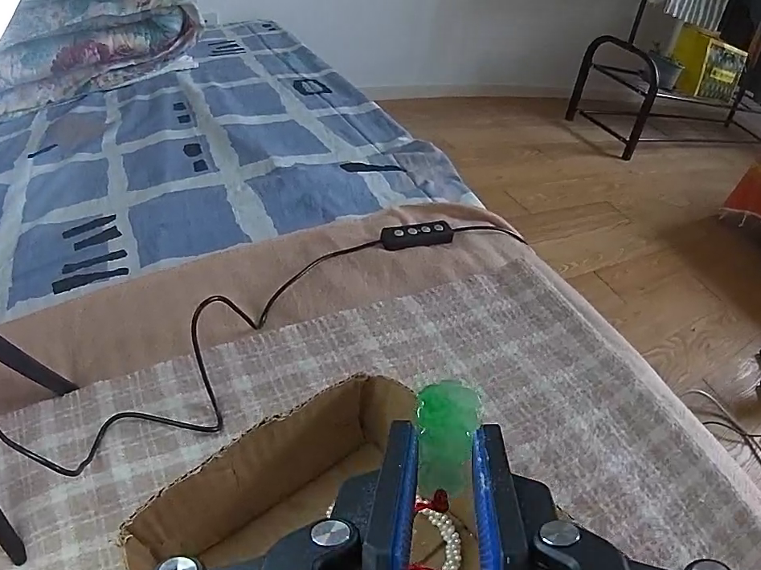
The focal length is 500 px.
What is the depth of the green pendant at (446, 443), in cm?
13.2
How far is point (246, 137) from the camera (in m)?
0.598
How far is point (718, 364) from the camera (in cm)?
91.5
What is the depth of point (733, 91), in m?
1.757
